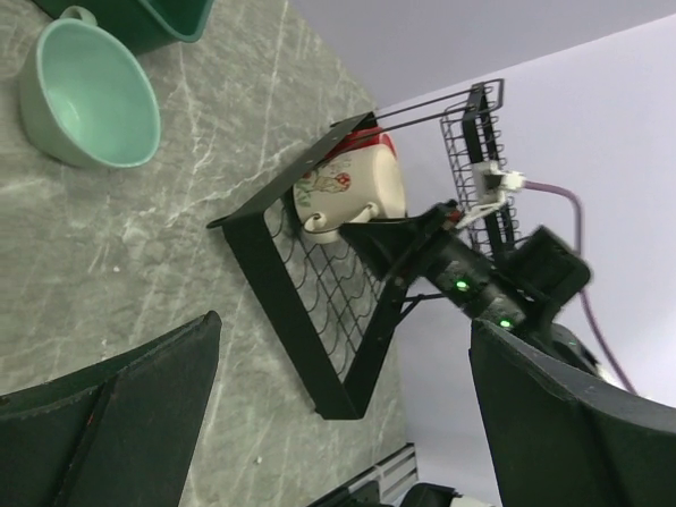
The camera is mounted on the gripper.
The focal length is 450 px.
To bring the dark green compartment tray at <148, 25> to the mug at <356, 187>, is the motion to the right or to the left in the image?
right

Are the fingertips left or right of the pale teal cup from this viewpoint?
right

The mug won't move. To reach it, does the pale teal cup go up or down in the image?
down

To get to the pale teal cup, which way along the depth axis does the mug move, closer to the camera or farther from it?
closer

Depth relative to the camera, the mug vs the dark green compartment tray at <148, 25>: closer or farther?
farther

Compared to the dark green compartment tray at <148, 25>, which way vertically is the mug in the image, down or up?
down

